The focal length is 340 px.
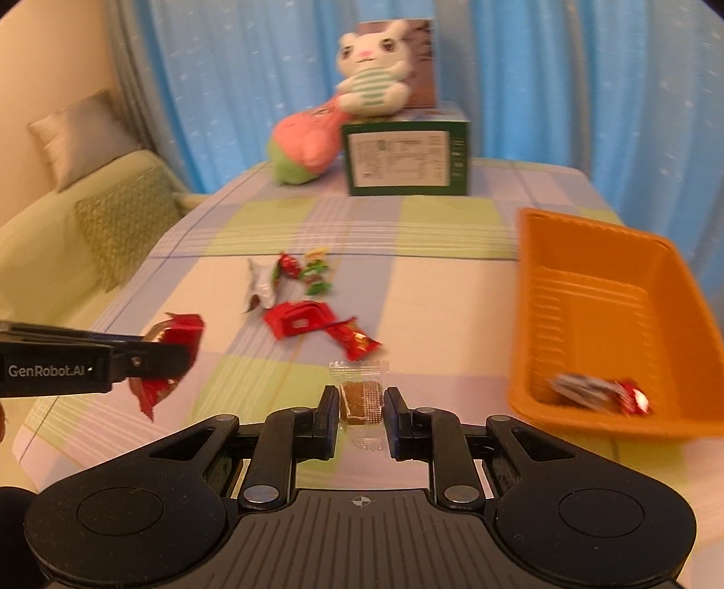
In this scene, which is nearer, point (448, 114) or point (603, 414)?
point (603, 414)

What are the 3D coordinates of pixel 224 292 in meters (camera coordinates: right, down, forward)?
(-0.173, -0.003, 0.410)

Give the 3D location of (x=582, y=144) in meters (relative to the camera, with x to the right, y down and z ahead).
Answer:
(0.481, -0.336, 0.588)

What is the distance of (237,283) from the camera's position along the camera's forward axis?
1.379 feet

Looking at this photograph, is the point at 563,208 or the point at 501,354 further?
the point at 563,208

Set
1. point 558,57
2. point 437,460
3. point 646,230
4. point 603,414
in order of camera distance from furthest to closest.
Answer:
point 646,230 > point 558,57 > point 603,414 > point 437,460

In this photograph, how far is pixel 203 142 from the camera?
3.948ft

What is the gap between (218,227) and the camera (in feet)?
1.815

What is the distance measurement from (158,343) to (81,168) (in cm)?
141.4

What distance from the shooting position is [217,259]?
0.473 m

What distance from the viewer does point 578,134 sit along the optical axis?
58.7 cm

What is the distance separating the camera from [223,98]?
1030 mm

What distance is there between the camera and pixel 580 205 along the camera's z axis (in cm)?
49.2

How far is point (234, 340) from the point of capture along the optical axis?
0.342m

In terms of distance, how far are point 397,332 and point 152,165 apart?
1.378 meters

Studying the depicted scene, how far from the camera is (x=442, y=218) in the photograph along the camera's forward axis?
483mm

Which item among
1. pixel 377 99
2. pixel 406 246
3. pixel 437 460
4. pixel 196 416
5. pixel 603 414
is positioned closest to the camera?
pixel 437 460

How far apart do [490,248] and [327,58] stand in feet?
2.465

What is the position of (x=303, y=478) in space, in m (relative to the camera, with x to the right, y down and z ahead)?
(-0.043, 0.134, 0.223)

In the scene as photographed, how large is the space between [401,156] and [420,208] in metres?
0.092

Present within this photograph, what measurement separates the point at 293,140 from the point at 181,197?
3.038 ft

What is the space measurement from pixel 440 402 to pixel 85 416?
37.8cm

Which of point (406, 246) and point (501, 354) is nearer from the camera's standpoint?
point (501, 354)
